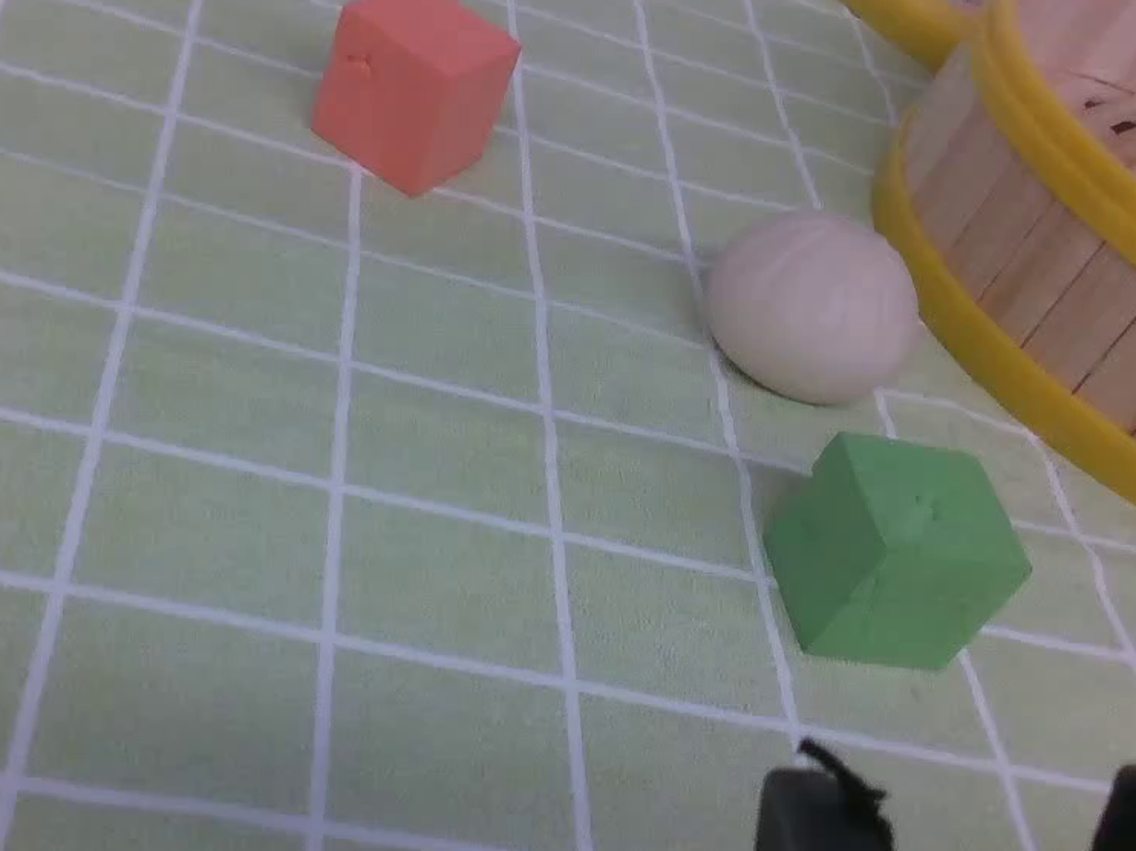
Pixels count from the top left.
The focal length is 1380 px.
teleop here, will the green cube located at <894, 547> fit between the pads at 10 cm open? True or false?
true

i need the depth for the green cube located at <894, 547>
10.8 in, roughly.

